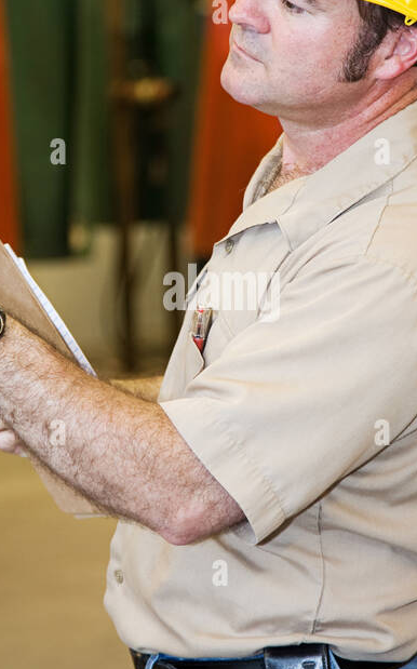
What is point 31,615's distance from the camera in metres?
5.57

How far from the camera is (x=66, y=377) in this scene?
5.72 ft

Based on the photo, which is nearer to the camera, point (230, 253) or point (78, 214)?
point (230, 253)

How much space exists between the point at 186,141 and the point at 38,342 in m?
7.54

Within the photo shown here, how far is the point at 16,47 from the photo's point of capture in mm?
7929

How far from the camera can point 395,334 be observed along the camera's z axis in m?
1.75

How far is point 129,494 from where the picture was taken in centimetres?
174

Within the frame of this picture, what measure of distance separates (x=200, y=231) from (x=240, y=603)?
22.4 ft

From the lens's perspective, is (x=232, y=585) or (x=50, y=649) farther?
(x=50, y=649)

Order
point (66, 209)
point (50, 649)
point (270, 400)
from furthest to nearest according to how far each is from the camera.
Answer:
point (66, 209) > point (50, 649) > point (270, 400)

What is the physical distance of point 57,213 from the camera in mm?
8181

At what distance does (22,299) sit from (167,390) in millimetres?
278

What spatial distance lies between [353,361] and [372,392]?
0.13 ft

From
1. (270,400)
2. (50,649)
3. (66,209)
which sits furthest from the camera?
(66,209)

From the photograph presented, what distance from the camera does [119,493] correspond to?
174 centimetres

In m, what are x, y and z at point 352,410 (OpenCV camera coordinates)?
(0.15, 0.08, 1.73)

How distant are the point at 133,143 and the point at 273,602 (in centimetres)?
733

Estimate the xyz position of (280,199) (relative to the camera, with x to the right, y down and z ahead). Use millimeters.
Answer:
(84, -157, 1950)

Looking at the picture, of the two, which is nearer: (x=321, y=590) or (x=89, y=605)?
(x=321, y=590)

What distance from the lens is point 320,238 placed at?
186 centimetres

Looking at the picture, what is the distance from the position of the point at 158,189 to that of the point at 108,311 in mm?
1049

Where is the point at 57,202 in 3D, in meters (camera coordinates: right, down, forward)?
(-0.73, -0.64, 8.16)

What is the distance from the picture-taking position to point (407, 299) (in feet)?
5.75
